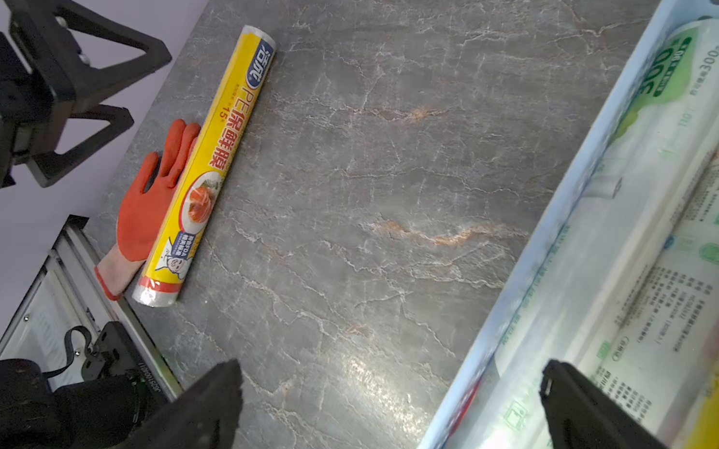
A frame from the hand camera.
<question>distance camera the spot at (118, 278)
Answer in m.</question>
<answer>~0.444 metres</answer>
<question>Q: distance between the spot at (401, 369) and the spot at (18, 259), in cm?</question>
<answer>~58.9 centimetres</answer>
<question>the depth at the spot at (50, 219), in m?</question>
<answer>~0.519 metres</answer>
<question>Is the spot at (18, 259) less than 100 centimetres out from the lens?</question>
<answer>yes</answer>
